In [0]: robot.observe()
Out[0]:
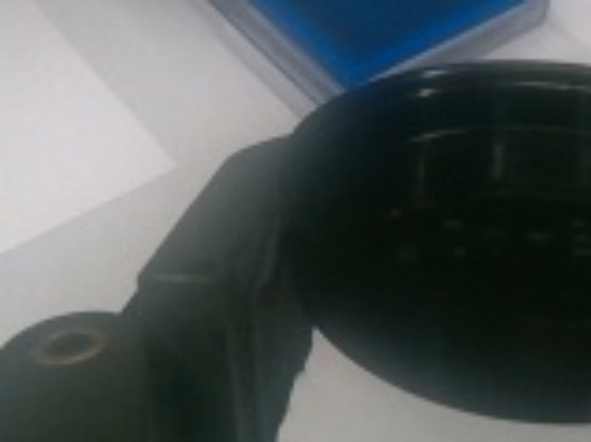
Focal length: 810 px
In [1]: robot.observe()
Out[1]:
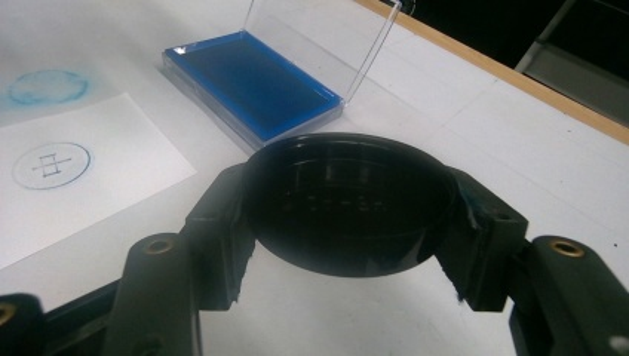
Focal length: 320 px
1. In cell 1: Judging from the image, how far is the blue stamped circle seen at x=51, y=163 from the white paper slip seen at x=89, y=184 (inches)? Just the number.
1.2
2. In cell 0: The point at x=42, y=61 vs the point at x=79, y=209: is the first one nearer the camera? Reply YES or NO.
NO
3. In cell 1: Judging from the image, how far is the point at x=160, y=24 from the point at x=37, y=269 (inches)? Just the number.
10.4
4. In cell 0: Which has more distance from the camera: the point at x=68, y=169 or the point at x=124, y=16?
point at x=124, y=16
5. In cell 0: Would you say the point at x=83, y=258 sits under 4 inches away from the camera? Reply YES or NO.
NO
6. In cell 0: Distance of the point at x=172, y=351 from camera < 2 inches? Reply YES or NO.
NO
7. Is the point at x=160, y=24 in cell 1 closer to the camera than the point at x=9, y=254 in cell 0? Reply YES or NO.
NO
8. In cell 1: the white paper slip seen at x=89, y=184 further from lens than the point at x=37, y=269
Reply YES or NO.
YES
